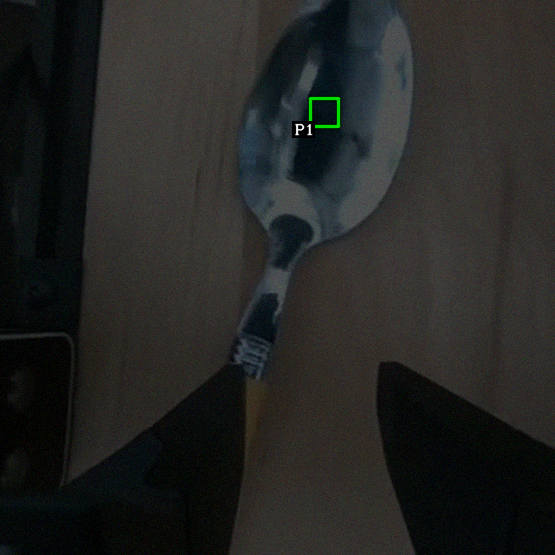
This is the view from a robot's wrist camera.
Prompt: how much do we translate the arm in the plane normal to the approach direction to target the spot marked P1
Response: right: 0.006 m, then up: 0.053 m

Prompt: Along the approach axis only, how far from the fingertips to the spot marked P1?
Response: 0.041 m

